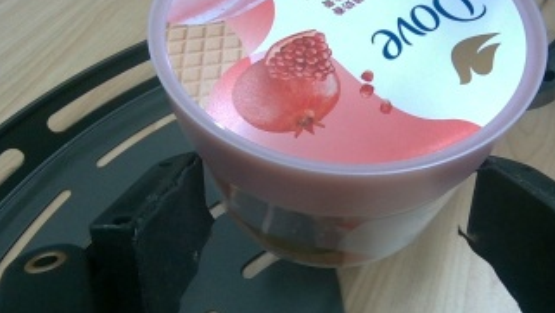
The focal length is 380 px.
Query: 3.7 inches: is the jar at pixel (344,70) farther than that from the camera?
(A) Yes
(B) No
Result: B
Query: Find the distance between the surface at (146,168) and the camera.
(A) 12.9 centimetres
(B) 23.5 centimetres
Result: B
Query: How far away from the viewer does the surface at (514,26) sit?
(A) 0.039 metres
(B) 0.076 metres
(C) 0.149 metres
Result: B
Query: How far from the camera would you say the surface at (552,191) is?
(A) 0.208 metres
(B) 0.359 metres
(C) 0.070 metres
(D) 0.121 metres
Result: C
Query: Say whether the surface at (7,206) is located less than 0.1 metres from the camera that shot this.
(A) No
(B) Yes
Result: A
